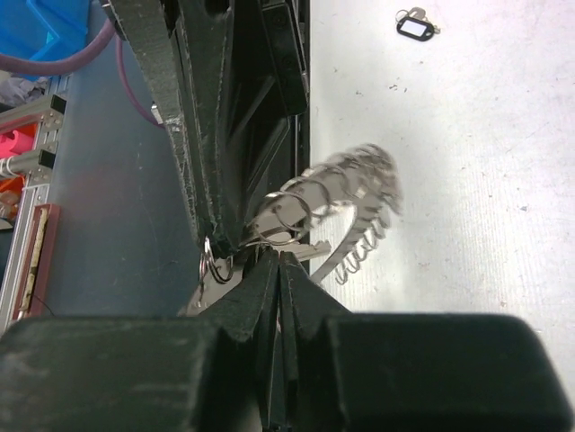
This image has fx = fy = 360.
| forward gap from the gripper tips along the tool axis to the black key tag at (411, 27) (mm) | 376 |
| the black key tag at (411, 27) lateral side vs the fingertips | right |
